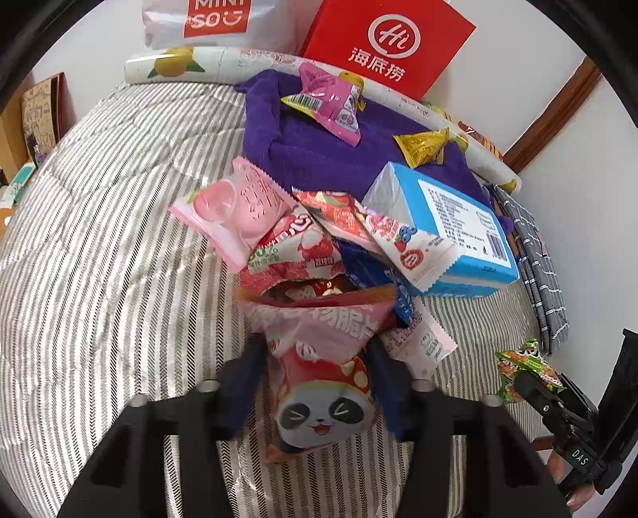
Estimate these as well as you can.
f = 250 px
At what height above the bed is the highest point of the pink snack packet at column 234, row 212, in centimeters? 3.9 cm
